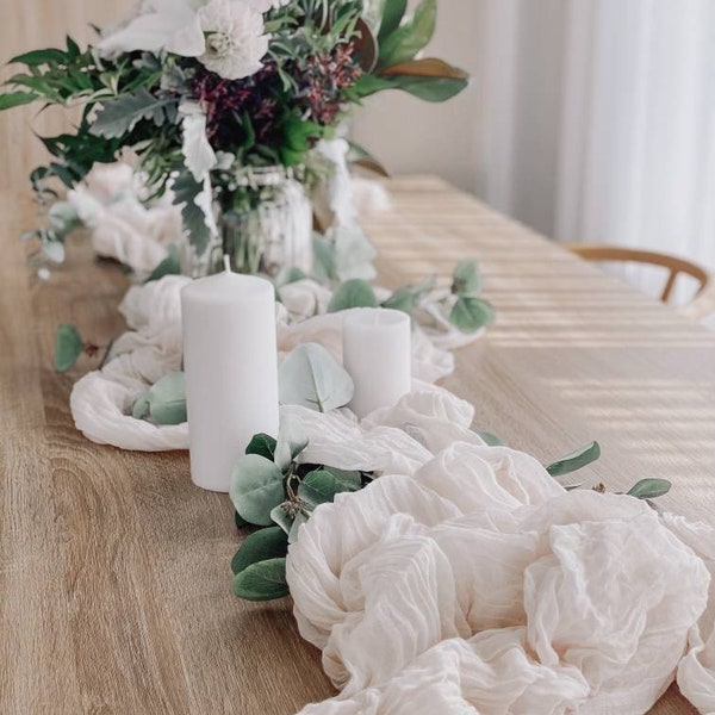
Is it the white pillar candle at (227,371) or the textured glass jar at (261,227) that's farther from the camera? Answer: textured glass jar
